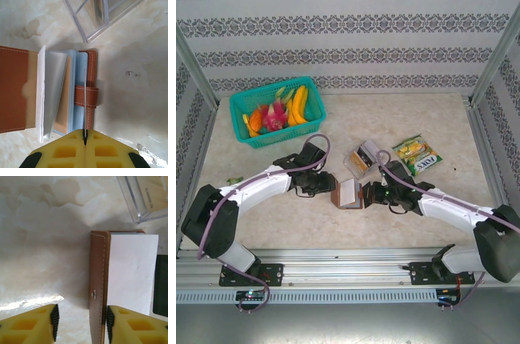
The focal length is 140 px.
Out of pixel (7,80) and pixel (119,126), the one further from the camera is pixel (7,80).
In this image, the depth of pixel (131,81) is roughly 0.134 m.
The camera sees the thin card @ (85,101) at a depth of 0.136 m.
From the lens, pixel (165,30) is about 0.119 m away.
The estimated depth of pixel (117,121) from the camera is 0.141 m.
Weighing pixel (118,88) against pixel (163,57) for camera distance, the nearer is pixel (163,57).
